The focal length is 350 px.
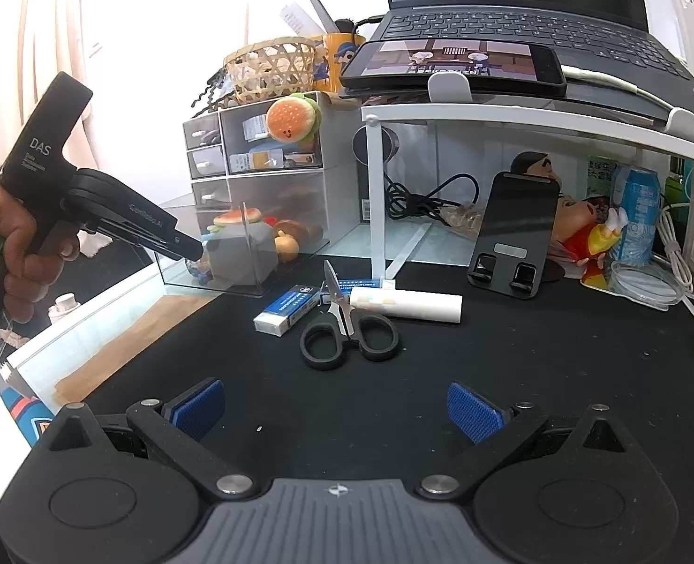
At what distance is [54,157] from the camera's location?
5.73 inches

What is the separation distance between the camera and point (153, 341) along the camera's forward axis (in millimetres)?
246

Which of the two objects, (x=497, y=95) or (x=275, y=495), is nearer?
(x=275, y=495)

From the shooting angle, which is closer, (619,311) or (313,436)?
(313,436)

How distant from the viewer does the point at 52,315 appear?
0.45 meters

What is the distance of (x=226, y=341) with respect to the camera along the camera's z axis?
0.24m

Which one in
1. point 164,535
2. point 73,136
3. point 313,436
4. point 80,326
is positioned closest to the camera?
point 164,535

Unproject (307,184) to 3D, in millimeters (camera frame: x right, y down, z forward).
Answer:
(-46, -115, 397)

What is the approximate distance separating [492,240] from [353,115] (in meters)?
0.25

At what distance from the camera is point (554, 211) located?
0.26 metres

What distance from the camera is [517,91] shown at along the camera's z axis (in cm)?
18.8

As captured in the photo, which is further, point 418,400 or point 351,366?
point 351,366

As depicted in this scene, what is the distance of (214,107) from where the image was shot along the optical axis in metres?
0.45

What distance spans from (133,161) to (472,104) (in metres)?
0.82

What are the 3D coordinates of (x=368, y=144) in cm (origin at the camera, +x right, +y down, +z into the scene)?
(1.6, -10.2, 24.3)

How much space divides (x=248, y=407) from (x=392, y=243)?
11.16 inches

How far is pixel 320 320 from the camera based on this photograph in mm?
237

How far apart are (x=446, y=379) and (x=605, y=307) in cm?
17.1

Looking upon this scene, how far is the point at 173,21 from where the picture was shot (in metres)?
0.51

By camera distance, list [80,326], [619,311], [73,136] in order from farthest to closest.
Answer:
[73,136], [80,326], [619,311]

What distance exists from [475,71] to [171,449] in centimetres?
25.7

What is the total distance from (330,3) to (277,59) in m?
0.20

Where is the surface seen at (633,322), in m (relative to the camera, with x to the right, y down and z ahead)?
(0.231, 0.029, 0.208)
